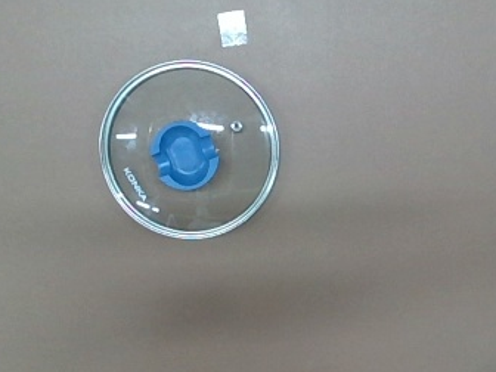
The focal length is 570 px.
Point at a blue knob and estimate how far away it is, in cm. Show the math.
Location: (183, 149)
Edge pixels: (175, 123), (196, 188)
Span in pixels = √((196 - 175)² + (188 - 123)²) = 68 px
True span ≈ 5.9 cm
Distance from the camera = focal length · true span / span in pixels = 570 · 5.9 / 68 = 49.5 cm
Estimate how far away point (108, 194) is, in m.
0.561
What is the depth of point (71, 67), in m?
0.535
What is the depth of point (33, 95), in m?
0.539
